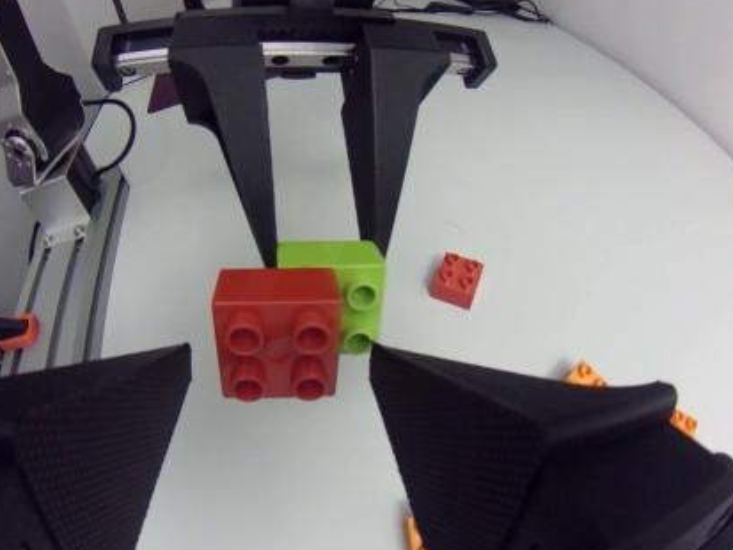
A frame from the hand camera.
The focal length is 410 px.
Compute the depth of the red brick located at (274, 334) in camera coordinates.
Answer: 9.7cm
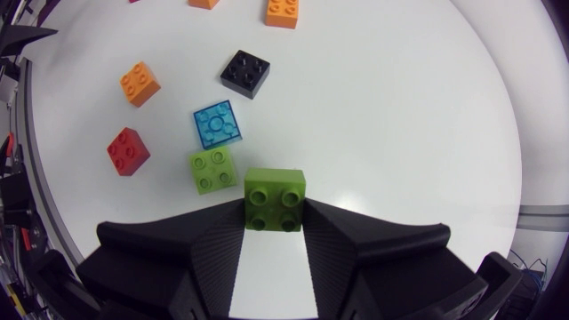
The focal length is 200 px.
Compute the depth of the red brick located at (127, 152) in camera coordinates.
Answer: 13.9cm
